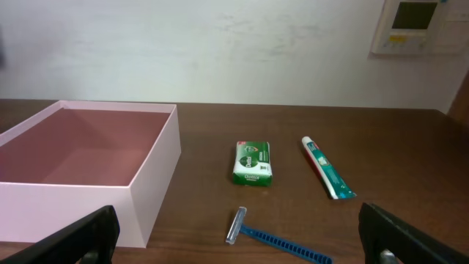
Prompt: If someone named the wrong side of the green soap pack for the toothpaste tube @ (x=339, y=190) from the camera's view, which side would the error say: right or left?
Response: left

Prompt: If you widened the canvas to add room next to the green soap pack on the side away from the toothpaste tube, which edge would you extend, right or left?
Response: left

